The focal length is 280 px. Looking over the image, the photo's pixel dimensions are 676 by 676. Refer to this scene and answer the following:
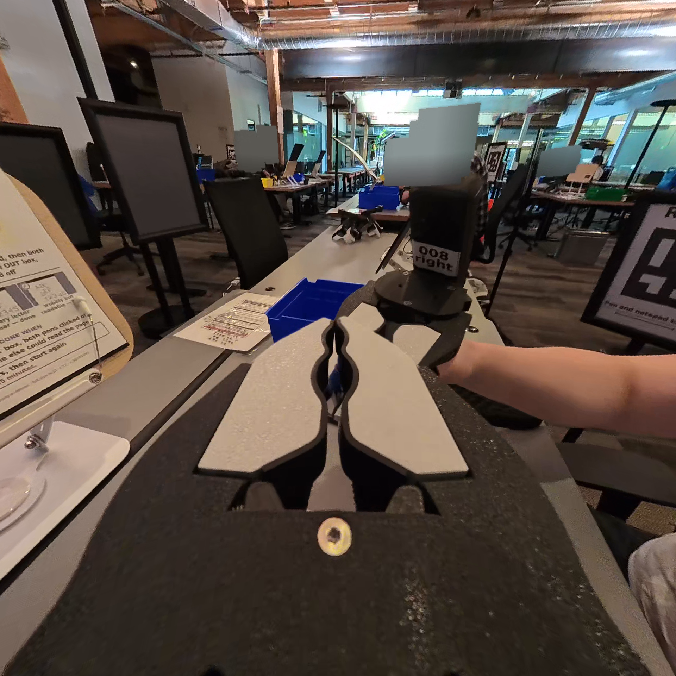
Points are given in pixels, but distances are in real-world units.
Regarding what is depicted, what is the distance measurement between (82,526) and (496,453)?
43.4 cm

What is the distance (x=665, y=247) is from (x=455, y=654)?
2.962 ft

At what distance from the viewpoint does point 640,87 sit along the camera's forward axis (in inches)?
196.48

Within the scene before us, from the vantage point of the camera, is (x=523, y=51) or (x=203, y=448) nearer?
(x=203, y=448)

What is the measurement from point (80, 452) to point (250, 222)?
3.813 ft

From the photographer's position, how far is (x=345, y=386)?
0.355 ft

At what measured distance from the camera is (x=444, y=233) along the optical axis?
0.199 metres

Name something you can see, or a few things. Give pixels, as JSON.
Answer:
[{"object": "pen", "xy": [333, 382]}]

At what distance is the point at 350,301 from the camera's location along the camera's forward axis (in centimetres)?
22.8

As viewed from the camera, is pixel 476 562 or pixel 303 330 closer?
pixel 476 562

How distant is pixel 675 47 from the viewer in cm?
399.4

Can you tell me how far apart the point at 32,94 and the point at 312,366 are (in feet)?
18.719

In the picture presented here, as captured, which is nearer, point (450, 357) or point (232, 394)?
point (232, 394)

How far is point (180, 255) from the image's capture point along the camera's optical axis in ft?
11.665

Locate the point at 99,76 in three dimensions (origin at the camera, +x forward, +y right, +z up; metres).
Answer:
(4.064, -3.413, 3.751)

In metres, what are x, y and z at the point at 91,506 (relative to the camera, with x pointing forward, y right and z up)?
(0.325, -0.282, -0.193)

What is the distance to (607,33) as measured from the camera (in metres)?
3.925

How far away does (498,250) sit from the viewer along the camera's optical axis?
413.1 cm
